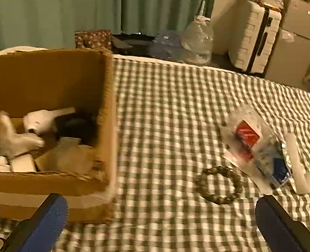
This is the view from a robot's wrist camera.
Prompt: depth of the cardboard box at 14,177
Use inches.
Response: 7 inches

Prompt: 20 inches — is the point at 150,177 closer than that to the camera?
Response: yes

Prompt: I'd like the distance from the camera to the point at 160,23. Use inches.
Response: 79 inches

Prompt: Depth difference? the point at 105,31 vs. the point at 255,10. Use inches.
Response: 11 inches

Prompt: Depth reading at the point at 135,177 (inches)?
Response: 14 inches

